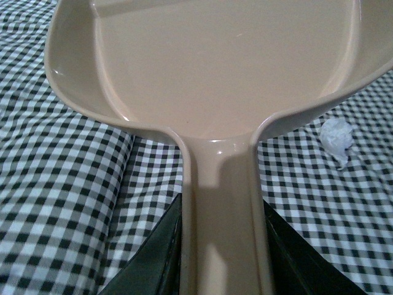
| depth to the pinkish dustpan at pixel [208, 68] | 174 mm |
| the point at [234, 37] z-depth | 176 mm |
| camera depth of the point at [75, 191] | 289 mm |
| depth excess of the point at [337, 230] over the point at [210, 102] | 181 mm |
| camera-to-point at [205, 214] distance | 88 mm |
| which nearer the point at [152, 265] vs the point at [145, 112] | the point at [152, 265] |
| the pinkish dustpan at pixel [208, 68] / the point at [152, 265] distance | 142 mm |
